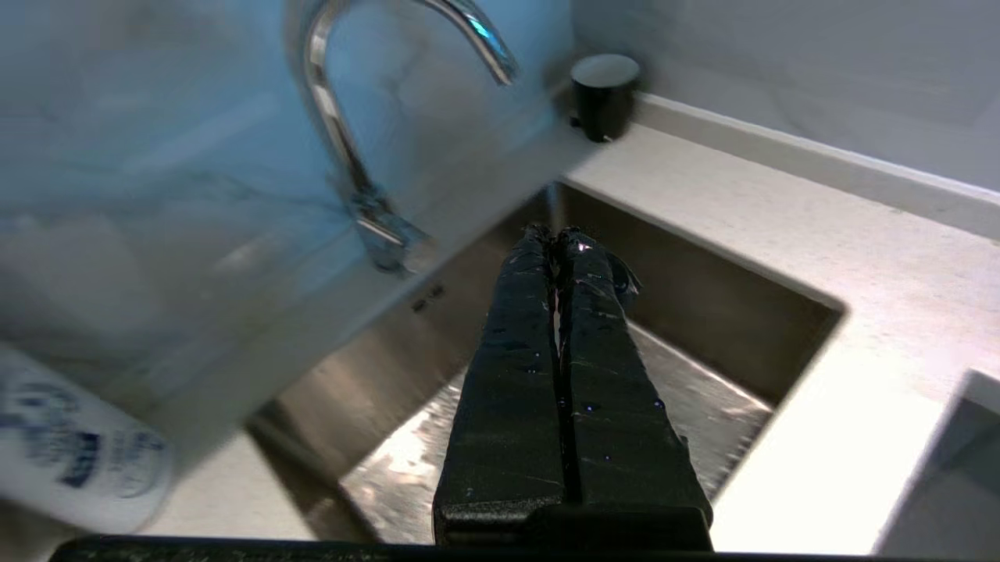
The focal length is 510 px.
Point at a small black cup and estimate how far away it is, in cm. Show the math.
Position in the image: (603, 94)
Opposite edges: (605, 54), (605, 141)
Size in the image = 141 − 54 = 87 px
Actual size ≈ 11.8 cm
Distance = focal length × actual size / size in the image = 510 × 11.8 / 87 = 69.2 cm
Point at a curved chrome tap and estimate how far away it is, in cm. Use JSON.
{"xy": [344, 156], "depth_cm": 55.0}
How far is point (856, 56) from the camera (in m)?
0.525
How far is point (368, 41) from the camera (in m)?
0.565
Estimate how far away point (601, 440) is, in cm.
7.7
